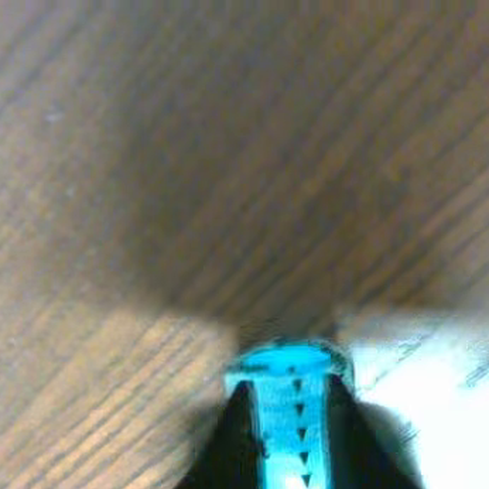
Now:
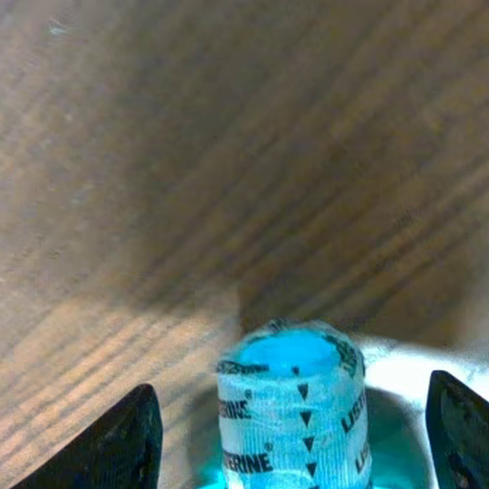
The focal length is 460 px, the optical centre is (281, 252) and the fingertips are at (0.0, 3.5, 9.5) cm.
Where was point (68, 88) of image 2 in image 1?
[67, 166]
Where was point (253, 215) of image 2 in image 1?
[241, 268]
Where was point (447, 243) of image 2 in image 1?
[416, 283]
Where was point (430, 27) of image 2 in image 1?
[381, 93]
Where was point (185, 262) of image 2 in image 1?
[182, 312]
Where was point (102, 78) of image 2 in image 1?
[96, 155]
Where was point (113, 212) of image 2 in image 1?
[113, 273]
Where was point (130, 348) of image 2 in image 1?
[136, 397]
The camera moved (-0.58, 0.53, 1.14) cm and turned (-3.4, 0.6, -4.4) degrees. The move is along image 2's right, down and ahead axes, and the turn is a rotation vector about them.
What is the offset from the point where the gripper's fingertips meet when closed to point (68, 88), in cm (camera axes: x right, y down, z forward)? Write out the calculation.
Same point in image 1: (67, 166)
Lens distortion: small
Without the rotation = (67, 166) rotated by (3.4, -0.6, 4.4) degrees = (66, 120)
Disparity in y = 120 - 88 = 32 px
Pixels from centre = 120 - 252 = -132 px
Depth = (focal length · move down - pixels from centre · move ahead) / disparity = (460 · 0.53 - (-132) · 1.14) / 32 = (243.8 - (-150.48)) / 32 = 394.28 / 32 = 12.3 cm
Right of the camera = (x - centre x) · depth / focal length = (68 - 281) · 12.3 / 460 = -5.7 cm
Down from the camera = (y - centre y) · depth / focal length = (88 - 252) · 12.3 / 460 = -4.4 cm
Offset = (right, down, depth) - fingertips = (-5.7, -4.4, 12.3) - (0.0, 3.5, 9.5) = (-5.7, -7.9, 2.8) cm
Between the fingers? no
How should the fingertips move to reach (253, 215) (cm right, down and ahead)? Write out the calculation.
Same point in image 1: (241, 268)
Lens distortion: small
Without the rotation = (241, 268) rotated by (3.4, -0.6, 4.4) degrees = (236, 237)
Disparity in y = 237 - 215 = 22 px
Pixels from centre = 237 - 252 = -15 px
Depth = (focal length · move down - pixels from centre · move ahead) / disparity = (460 · 0.53 - (-15) · 1.14) / 22 = (243.8 - (-17.1)) / 22 = 260.9 / 22 = 11.9 cm
Right of the camera = (x - centre x) · depth / focal length = (253 - 281) · 11.9 / 460 = -0.7 cm
Down from the camera = (y - centre y) · depth / focal length = (215 - 252) · 11.9 / 460 = -1.0 cm
Offset = (right, down, depth) - fingertips = (-0.7, -1.0, 11.9) - (0.0, 3.5, 9.5) = (-0.7, -4.5, 2.4) cm
Between the fingers? no
